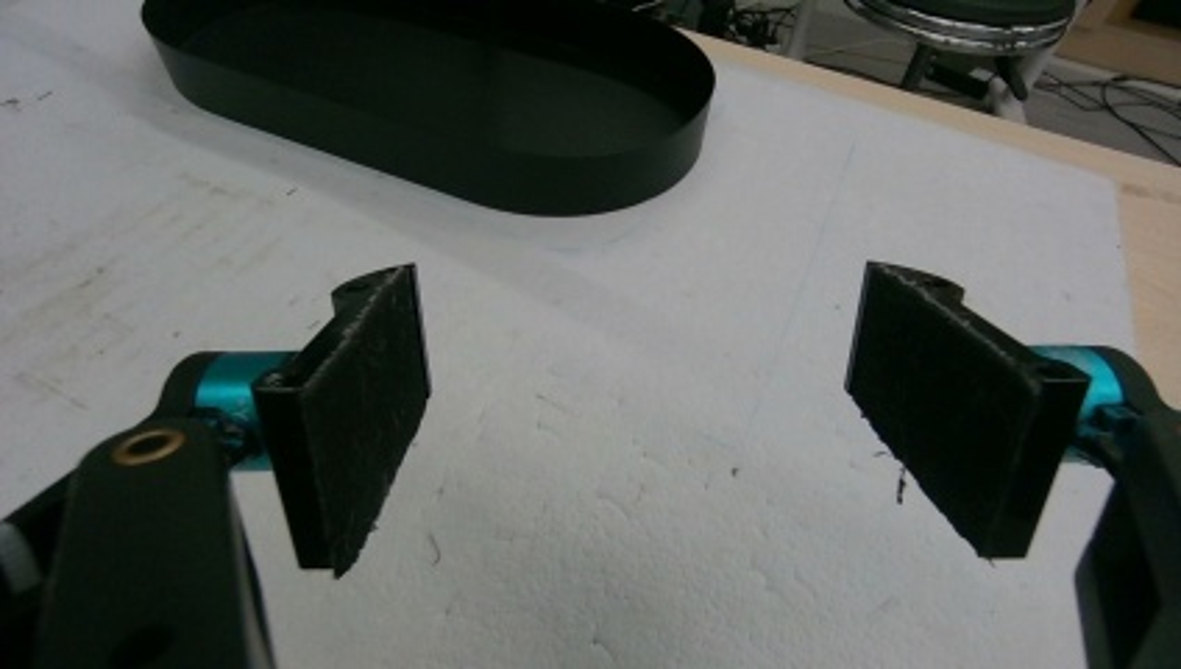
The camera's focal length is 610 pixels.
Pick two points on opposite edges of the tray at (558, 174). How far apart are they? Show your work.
True span ≈ 24.7 cm
Opposite edges: (201, 108), (708, 108)
Span in the image = 708 - 201 = 507 px
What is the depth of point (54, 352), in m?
0.20
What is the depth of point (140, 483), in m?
0.06
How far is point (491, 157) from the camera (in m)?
0.24
